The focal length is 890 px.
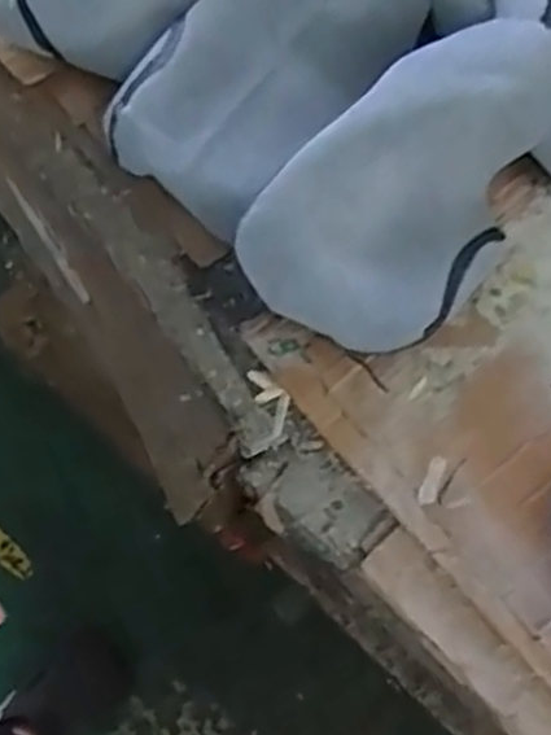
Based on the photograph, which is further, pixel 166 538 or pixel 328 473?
pixel 166 538

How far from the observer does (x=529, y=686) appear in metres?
0.679

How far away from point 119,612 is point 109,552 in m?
0.095

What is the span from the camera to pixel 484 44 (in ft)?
2.262

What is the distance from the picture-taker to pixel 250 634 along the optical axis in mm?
1357

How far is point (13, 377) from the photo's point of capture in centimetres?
143.1

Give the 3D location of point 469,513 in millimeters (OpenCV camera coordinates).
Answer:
(148, 112, 685)

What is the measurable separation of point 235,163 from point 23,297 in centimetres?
86.7

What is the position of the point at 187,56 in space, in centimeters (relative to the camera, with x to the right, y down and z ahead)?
(-6.9, -24.0, 70.0)

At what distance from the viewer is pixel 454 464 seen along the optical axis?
692 mm

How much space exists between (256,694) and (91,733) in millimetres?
260

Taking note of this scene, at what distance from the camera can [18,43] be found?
0.722 meters

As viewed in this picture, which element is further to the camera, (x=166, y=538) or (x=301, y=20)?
(x=166, y=538)

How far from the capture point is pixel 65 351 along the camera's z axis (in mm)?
1522

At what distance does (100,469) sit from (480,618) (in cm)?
83.8

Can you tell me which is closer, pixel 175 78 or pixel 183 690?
pixel 175 78

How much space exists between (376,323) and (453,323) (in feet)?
0.278

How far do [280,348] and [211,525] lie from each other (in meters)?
0.753

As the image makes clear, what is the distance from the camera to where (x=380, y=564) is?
70.1cm

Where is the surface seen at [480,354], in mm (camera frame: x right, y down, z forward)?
(159, -9, 710)

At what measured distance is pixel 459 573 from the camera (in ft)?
2.234
